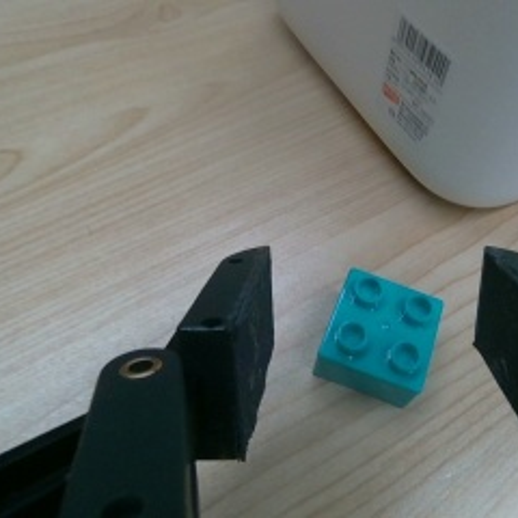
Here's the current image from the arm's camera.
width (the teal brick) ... 32mm
